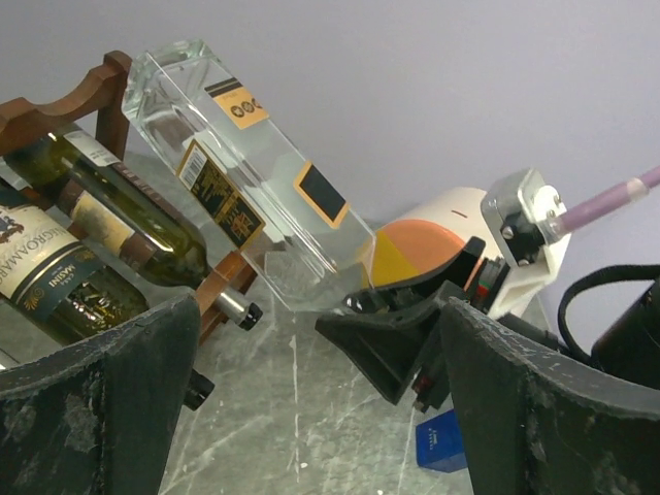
1. Suppose the photo fades out column by column, beginning on the right. Is the wine rack located at [21, 121] gone before the middle of the picture?
no
2. The wine rack located at [21, 121] would linger in the frame longest under a pan in which direction, left or right?
left
3. If grasping right here misses the wine bottle located at [66, 165], was the gripper too far to the right or left in the camera view?
right
